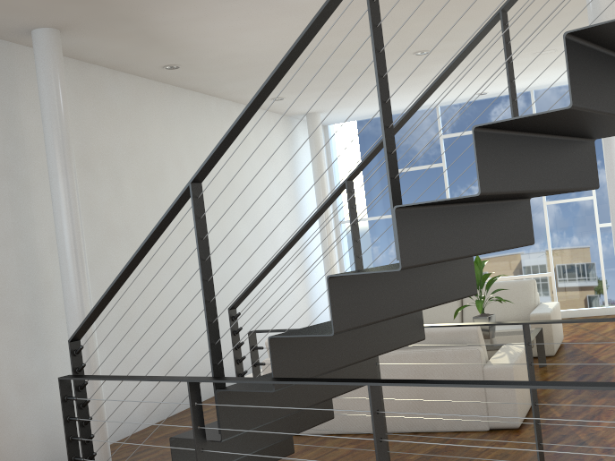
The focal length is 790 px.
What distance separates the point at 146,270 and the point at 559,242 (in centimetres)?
469

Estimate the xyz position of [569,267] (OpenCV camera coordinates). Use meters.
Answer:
(2.74, 0.38, 8.24)

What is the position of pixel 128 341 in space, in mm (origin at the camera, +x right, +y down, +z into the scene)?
(-1167, 724, 5180)

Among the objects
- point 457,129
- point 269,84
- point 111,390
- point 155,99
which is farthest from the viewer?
point 457,129

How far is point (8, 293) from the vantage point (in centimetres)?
425

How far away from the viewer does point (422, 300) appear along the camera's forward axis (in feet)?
8.60

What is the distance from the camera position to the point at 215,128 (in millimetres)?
6660

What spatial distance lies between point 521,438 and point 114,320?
8.57 feet

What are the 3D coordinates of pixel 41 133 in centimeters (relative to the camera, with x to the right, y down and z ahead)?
(-154, -56, 465)

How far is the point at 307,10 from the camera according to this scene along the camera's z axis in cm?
453

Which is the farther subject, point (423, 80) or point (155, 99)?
point (423, 80)

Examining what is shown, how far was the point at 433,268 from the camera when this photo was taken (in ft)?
8.87

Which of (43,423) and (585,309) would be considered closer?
(43,423)

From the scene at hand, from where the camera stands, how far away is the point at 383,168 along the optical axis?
352 inches

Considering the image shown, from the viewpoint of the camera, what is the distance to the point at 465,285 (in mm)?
2879

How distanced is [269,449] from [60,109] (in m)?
2.17

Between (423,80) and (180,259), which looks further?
(423,80)

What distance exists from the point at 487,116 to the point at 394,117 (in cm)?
103

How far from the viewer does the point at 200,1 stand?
416 centimetres

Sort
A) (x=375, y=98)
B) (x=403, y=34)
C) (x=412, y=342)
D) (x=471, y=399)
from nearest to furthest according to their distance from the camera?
(x=412, y=342)
(x=471, y=399)
(x=403, y=34)
(x=375, y=98)

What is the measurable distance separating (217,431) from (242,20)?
106 inches

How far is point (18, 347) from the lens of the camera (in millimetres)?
4262

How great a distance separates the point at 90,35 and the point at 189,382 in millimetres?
2720
